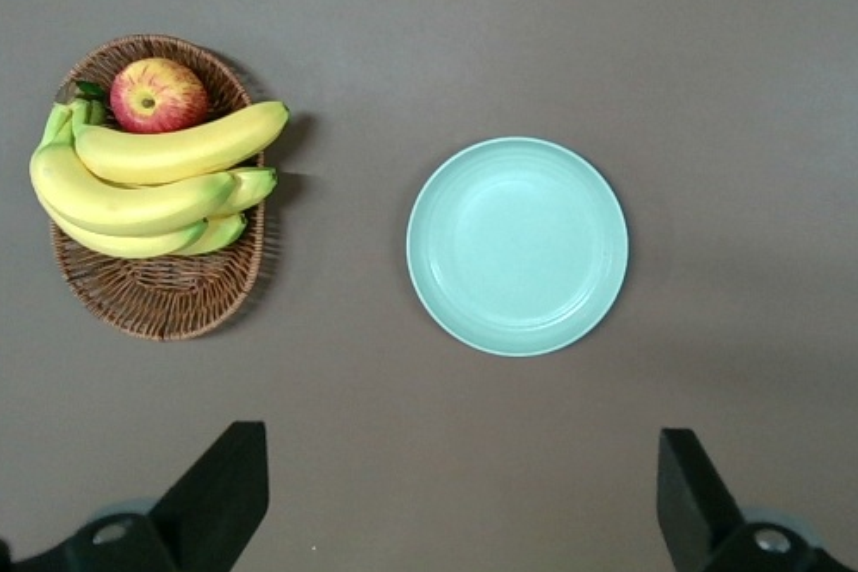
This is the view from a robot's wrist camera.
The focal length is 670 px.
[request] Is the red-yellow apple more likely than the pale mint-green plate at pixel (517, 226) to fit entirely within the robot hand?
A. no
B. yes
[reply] B. yes
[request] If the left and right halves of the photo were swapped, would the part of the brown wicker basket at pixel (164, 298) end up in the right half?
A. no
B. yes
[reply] B. yes
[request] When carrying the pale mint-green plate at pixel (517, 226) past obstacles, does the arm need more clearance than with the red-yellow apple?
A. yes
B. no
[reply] A. yes
